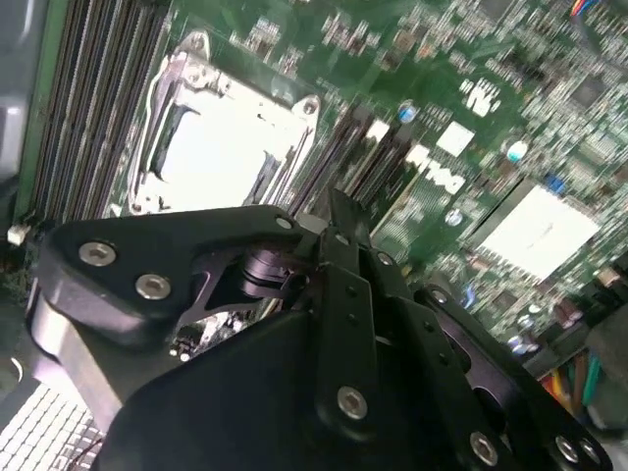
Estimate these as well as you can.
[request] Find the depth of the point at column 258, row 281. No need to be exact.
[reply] 114 millimetres
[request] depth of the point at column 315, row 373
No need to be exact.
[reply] 68 millimetres
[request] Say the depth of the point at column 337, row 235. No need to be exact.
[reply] 129 millimetres
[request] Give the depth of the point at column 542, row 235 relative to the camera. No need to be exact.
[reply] 194 millimetres
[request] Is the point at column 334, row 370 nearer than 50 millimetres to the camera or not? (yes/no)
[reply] No
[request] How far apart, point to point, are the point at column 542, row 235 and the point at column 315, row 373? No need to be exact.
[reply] 172 millimetres
